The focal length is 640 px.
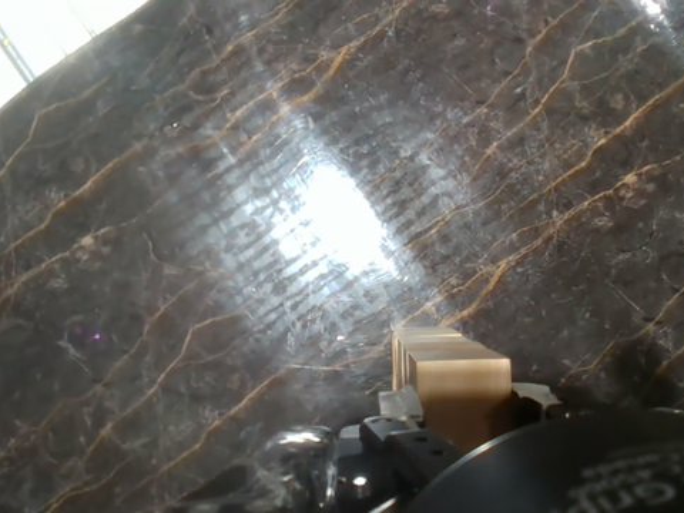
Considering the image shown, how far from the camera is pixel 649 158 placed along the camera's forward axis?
348 mm

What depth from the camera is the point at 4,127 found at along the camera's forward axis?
0.363 m

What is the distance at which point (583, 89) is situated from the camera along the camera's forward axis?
0.352m

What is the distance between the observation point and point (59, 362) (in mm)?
353

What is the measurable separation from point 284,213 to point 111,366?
125mm

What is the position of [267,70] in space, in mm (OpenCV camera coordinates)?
(-41, -103, 359)

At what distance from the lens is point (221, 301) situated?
352 millimetres

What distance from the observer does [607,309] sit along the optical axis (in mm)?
344

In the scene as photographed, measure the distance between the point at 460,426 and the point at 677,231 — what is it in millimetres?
230

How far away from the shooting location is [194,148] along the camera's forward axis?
358 mm

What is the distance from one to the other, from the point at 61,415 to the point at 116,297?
69mm

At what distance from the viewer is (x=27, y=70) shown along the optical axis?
14.41 inches

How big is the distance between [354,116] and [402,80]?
33 mm

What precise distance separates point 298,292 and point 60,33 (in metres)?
0.198

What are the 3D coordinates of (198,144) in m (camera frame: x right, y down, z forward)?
(-0.079, -0.062, 0.358)

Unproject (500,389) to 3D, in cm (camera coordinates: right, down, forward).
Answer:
(4.4, 3.7, 17.9)

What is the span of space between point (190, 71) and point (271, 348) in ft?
0.522

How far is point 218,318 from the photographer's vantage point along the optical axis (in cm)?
35.1
